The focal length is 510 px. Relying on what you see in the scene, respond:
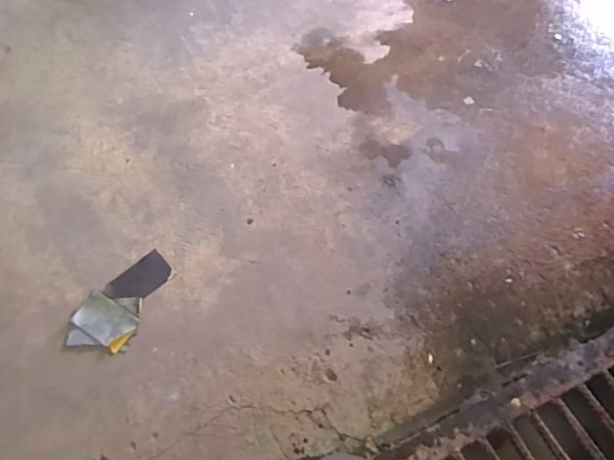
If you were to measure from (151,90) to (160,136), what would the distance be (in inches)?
5.76

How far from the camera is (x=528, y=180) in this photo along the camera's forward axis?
104.7 cm

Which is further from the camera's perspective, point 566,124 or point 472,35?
point 472,35

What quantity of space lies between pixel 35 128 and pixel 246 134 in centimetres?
50.4

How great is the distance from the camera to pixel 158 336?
0.900 m

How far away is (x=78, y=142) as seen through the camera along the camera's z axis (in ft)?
3.756

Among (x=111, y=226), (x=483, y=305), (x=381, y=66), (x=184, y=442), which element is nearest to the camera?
(x=184, y=442)

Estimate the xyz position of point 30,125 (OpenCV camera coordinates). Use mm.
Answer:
(-659, -249, 1183)

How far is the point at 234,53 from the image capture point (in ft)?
4.182

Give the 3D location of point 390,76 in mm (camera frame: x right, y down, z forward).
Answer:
(198, -367, 1214)

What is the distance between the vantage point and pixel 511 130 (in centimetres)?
111.0

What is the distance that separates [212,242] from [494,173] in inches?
23.43

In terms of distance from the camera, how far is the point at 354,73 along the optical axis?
121.6 cm

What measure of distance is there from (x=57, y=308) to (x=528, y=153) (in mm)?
1001

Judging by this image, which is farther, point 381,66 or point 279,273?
point 381,66

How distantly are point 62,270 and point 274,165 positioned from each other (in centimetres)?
48.2

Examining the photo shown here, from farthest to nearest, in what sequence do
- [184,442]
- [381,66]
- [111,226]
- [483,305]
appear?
[381,66], [111,226], [483,305], [184,442]

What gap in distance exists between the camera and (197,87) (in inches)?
47.51

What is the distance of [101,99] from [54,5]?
44.3 centimetres

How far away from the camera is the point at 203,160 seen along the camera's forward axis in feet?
3.607

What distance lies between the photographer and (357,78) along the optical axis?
3.966 feet

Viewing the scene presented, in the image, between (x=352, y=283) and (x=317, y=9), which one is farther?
(x=317, y=9)

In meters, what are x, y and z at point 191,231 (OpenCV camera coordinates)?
(-0.233, 0.003, 1.014)
